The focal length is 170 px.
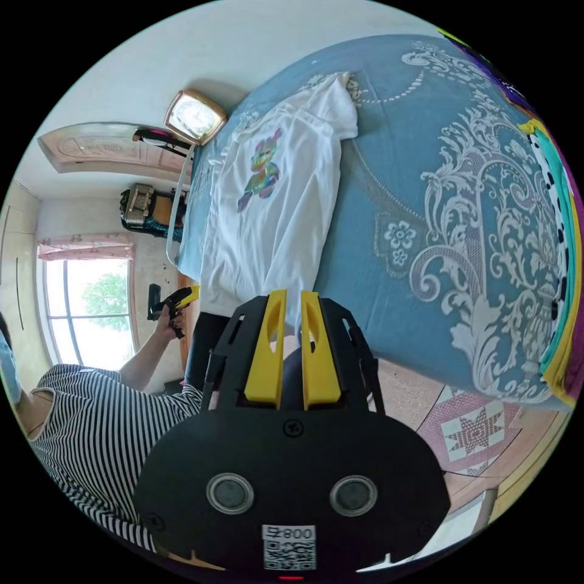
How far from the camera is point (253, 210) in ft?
1.217

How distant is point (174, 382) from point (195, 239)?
4067mm

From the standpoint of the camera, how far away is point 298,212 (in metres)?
0.249

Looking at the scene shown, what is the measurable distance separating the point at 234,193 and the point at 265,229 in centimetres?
22.7

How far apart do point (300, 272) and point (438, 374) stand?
0.233m

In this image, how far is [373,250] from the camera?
0.197m

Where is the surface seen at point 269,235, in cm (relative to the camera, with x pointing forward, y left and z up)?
(33.3, 4.9, 12.6)

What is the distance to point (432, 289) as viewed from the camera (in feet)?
0.489

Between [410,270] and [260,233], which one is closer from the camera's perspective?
[410,270]

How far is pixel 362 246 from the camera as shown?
206mm

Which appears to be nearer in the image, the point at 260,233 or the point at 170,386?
the point at 260,233

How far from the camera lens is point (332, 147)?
0.212 meters

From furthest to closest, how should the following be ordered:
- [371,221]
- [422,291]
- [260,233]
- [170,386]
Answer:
1. [170,386]
2. [260,233]
3. [371,221]
4. [422,291]

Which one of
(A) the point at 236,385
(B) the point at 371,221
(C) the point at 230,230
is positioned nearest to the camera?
(A) the point at 236,385

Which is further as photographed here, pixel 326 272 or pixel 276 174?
pixel 276 174

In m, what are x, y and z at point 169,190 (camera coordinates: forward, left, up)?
(1.753, 1.771, 1.522)

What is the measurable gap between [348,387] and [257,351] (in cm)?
4.3

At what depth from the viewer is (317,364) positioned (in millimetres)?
71

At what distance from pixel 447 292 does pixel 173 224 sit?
1.215 m

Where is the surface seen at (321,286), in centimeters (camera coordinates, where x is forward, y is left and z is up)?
(24.8, -4.1, 1.6)

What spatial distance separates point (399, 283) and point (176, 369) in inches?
178.06

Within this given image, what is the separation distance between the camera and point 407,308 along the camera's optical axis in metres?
0.169

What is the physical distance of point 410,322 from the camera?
0.544 ft
